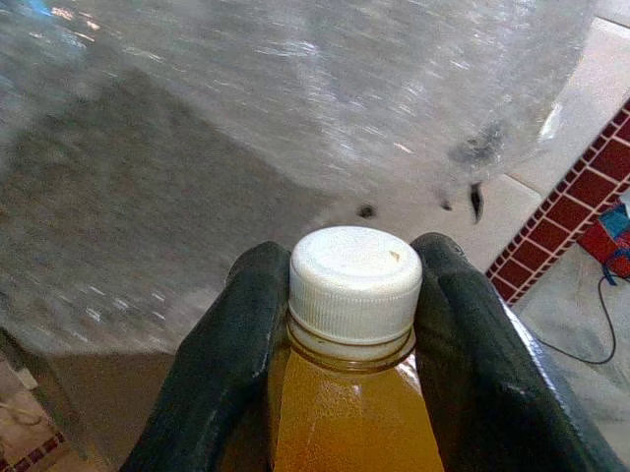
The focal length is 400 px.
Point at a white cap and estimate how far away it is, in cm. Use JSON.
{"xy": [355, 280], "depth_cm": 7.3}
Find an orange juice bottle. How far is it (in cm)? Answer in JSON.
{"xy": [348, 410], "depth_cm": 8.1}
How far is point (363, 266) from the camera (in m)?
0.077
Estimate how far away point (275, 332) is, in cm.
6.5
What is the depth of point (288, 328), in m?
0.079
